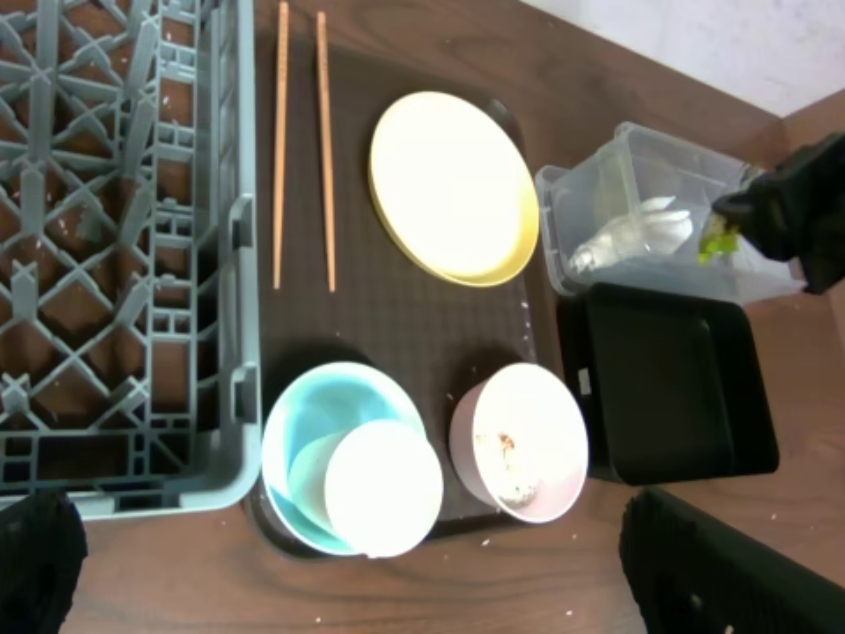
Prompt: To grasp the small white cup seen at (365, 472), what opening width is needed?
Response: 8.4 cm

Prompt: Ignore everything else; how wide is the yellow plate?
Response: 18.6 cm

